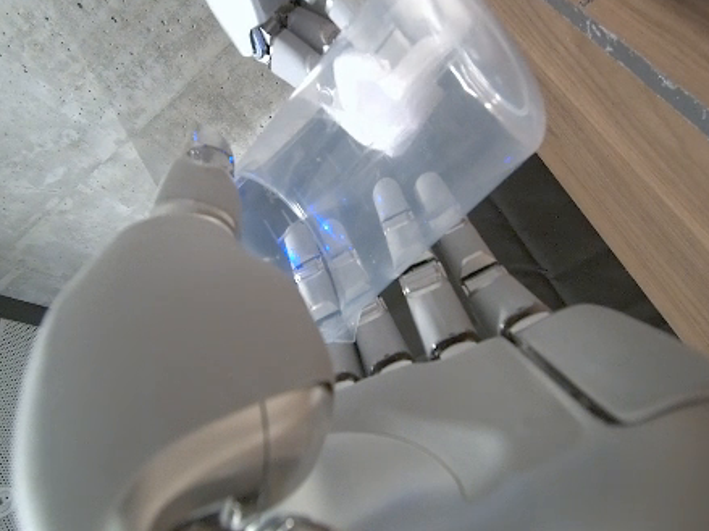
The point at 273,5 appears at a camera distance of twenty-one centimetres.
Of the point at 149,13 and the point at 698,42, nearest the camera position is the point at 698,42.
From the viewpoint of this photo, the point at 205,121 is ninety centimetres away.
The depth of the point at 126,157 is eighty-nine centimetres.
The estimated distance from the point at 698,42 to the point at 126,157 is one hundred three centimetres.
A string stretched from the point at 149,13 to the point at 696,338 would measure ninety-seven centimetres.
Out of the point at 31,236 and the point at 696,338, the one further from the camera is the point at 31,236.
